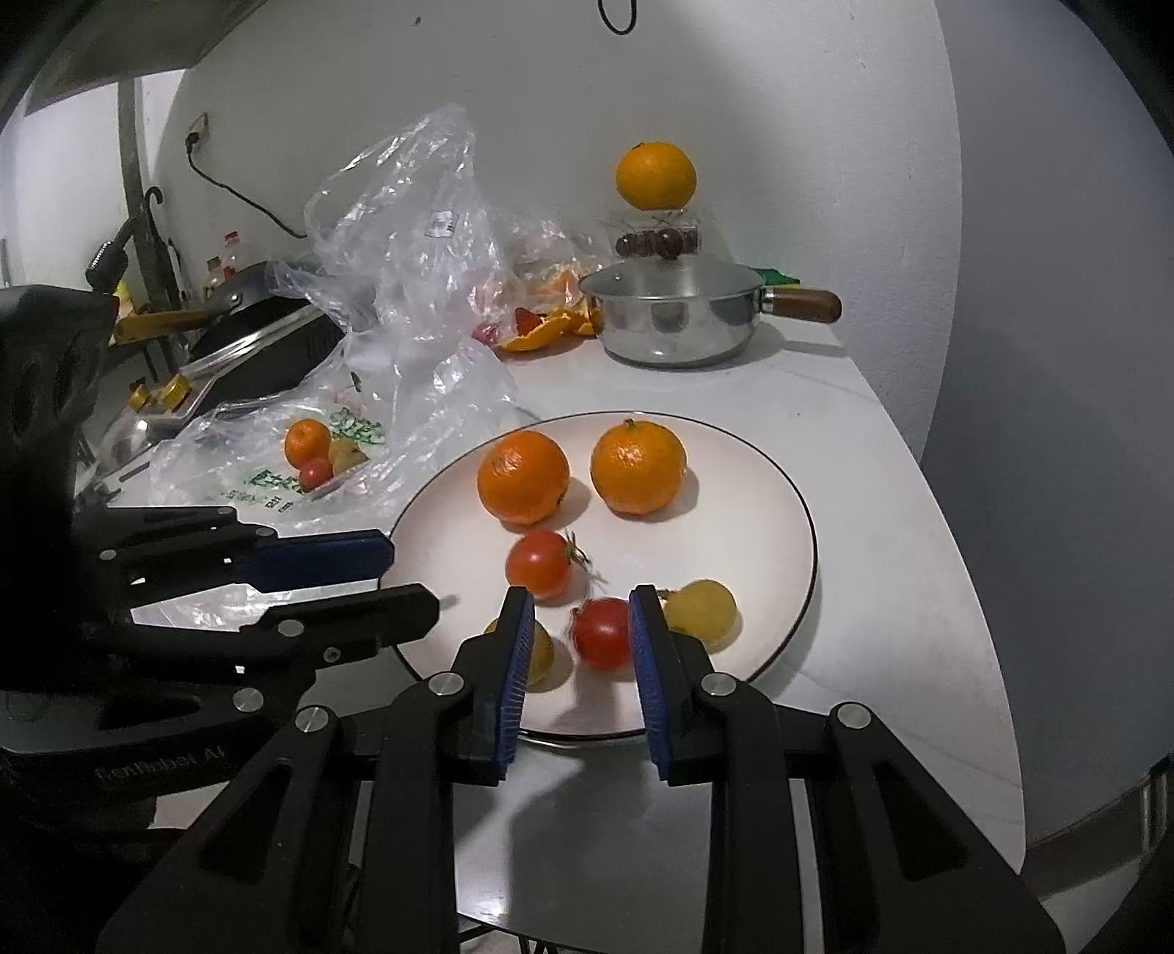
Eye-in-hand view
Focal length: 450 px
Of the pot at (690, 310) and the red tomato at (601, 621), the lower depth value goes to the red tomato.
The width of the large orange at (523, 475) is 4 cm.
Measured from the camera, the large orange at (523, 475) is 20 cm away.
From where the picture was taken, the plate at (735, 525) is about 19 cm away.
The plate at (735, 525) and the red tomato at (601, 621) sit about 9 cm from each other.
